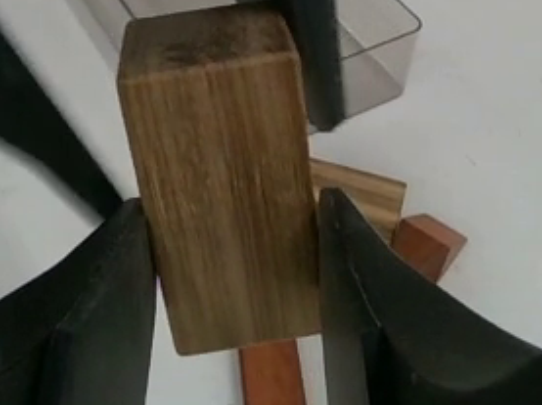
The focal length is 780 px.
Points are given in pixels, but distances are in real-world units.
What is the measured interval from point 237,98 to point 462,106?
410 millimetres

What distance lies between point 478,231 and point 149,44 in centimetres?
35.0

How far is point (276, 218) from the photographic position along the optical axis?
14.1 centimetres

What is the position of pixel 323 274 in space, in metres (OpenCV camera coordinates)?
(0.009, 0.012, 0.128)

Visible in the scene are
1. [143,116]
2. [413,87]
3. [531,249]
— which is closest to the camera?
[143,116]

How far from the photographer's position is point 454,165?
484mm

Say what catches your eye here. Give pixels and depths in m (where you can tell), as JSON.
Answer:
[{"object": "clear box", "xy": [370, 26]}, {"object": "upright tan block", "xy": [214, 143], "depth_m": 0.133}]

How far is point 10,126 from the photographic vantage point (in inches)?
4.93

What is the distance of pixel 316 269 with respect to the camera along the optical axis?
0.486 ft

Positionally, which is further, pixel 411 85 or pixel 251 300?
pixel 411 85

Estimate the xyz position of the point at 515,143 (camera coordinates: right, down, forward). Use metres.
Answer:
(0.157, -0.038, 0.496)

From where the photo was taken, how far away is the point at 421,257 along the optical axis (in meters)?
0.42

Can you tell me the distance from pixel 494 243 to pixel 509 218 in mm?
22

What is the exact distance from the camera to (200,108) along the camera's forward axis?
130 mm

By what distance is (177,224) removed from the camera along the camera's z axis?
0.457 ft

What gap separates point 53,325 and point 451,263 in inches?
14.45

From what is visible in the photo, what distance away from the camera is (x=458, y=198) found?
46.8 cm
